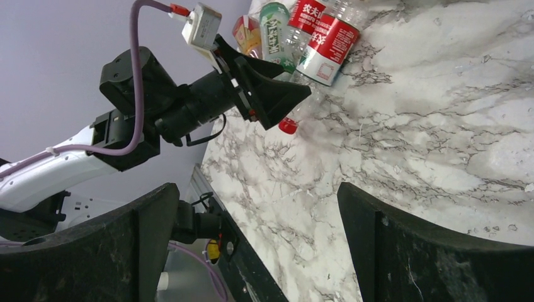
Input: Were the photo printed and hung upside down on a wall, which of the red cap at pixel <286, 128> or the bottle at pixel <344, 19> would be seen nearer the floor?
A: the bottle
B: the red cap
Output: A
Input: Suppose a check flags an error unless the bottle at pixel <344, 19> sits right of the gripper from the camera's view. Would the check pass?
A: no
B: yes
Output: B
Input: If the bottle at pixel <344, 19> were pushed farther away from the gripper in the camera view, which side of the gripper would it end up on, left or right?
A: right
B: left
Output: A
